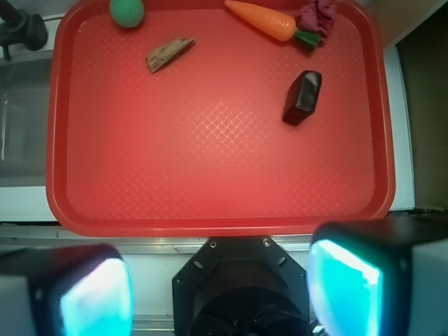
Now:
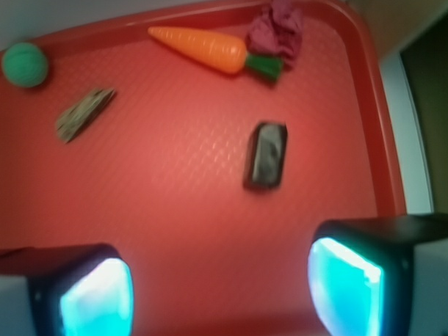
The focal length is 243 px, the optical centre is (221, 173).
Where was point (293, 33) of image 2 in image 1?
[329, 19]
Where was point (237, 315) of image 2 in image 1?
[269, 213]
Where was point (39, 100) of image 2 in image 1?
[131, 38]
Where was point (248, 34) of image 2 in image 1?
[299, 15]
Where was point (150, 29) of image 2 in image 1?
[226, 1]
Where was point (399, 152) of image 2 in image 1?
[391, 114]
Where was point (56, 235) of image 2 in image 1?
[134, 141]
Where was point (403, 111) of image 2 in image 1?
[396, 87]
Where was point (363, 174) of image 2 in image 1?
[366, 124]
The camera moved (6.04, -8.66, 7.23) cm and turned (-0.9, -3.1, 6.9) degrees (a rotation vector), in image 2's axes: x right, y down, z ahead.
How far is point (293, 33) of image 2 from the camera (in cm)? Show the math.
In image 1: (329, 19)
Lens distortion: too large to triangulate
Depth by eye: about 18.5 cm
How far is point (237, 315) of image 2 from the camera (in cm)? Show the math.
In image 1: (269, 213)
Lens distortion: too large to triangulate
Depth by eye: about 20.0 cm
